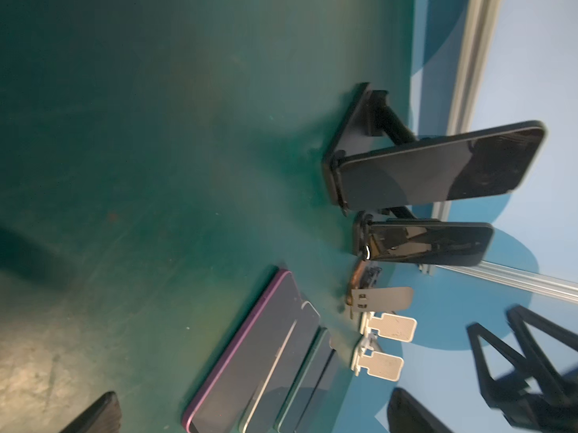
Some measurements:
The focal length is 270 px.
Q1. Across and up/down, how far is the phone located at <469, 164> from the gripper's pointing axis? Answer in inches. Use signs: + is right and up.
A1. [6.7, 1.7]

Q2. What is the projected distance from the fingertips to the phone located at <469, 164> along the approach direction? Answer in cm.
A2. 14.9

